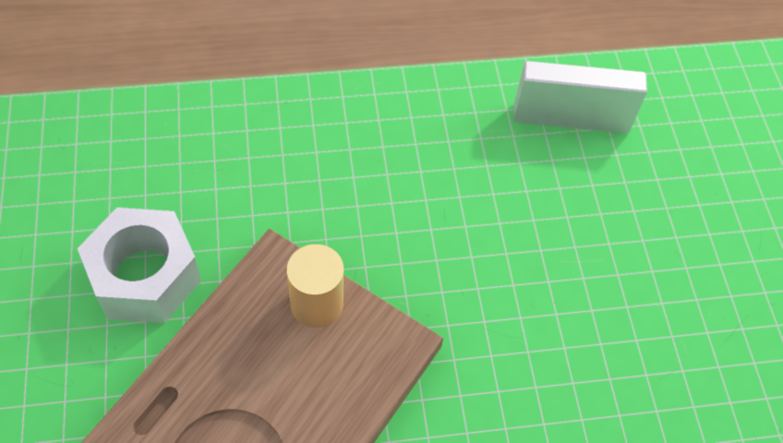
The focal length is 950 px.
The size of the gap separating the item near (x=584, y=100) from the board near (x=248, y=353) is 0.110 m.
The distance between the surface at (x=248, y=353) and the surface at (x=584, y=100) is 0.177 m.
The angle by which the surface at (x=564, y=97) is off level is 90 deg.
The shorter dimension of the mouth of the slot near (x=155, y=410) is 0.006 m.
